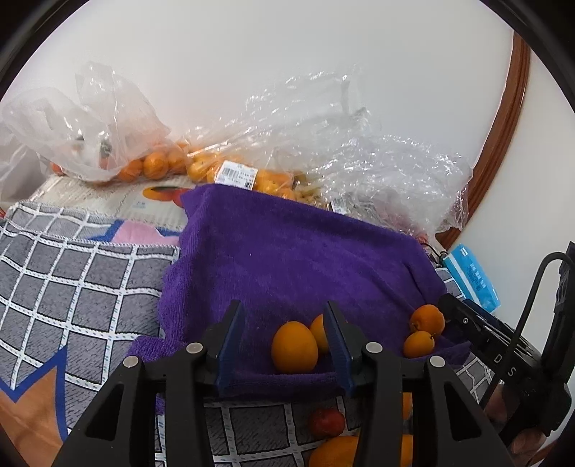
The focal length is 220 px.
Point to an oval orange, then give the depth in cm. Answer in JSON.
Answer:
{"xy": [294, 351], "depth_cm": 12.8}

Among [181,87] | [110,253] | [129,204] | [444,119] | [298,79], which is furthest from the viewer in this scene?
[444,119]

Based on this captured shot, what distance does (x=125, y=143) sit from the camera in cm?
17.3

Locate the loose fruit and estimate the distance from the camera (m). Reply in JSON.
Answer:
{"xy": [326, 421], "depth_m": 0.107}

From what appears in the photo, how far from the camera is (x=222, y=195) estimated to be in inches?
8.91

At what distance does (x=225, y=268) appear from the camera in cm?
18.8

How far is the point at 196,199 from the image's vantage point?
222 mm

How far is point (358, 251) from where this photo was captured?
0.969ft

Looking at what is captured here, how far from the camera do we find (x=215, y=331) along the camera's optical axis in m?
0.085

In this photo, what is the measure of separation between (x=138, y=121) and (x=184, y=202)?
118 mm

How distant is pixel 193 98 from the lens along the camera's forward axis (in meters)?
0.280

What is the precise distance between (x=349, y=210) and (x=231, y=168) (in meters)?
0.184

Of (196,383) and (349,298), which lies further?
(349,298)

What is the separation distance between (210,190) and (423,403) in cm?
24.1

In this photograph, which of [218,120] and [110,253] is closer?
[110,253]

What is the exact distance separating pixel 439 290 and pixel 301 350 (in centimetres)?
24.7

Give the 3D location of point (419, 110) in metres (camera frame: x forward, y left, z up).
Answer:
(0.339, -0.292, 0.302)

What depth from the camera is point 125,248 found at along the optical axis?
0.166 metres

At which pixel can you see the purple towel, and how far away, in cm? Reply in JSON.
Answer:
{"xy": [294, 258], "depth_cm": 23.7}

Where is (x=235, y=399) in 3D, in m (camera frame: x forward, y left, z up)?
(0.115, 0.031, -0.095)
